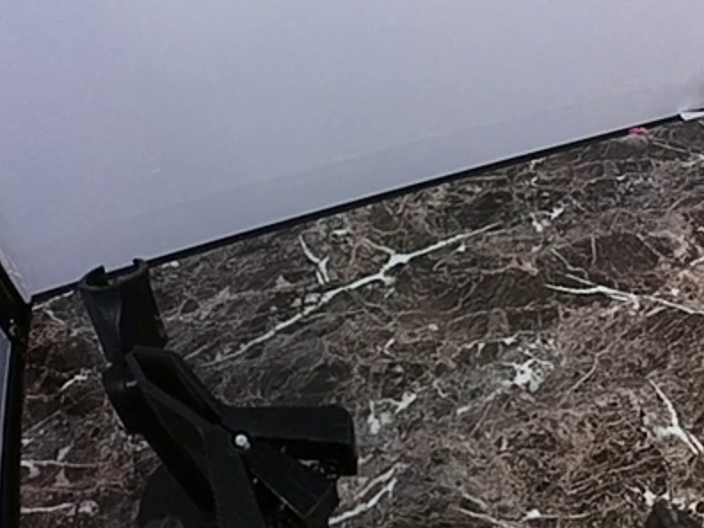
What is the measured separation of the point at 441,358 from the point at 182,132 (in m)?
0.30

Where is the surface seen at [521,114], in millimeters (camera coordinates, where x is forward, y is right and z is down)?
(626, 182, -160)

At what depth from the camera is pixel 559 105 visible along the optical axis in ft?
2.08

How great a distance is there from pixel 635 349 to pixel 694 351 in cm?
4.9

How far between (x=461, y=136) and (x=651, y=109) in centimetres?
26.7

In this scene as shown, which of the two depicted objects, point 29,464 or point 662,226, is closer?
point 29,464

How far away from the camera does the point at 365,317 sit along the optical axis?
1.630 ft

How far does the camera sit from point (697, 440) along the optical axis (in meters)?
0.37

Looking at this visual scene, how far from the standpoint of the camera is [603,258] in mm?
508

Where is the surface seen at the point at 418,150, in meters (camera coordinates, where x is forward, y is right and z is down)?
(0.618, 0.068, -0.117)

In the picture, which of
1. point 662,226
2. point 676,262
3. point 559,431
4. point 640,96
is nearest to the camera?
point 559,431

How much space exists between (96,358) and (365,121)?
0.33 meters

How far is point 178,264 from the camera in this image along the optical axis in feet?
1.87

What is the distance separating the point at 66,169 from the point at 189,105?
13.1cm

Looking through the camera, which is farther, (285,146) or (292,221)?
(292,221)

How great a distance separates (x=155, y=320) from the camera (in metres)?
0.30

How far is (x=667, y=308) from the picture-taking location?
45.7 cm

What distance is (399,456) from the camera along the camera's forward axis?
1.313 ft

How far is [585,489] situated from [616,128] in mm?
478

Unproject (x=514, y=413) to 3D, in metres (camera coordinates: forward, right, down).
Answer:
(0.412, 0.113, 0.106)

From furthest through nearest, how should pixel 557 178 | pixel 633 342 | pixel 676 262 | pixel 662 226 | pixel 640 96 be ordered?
1. pixel 640 96
2. pixel 557 178
3. pixel 662 226
4. pixel 676 262
5. pixel 633 342

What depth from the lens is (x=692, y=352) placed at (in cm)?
42.2

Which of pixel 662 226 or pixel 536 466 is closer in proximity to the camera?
pixel 536 466
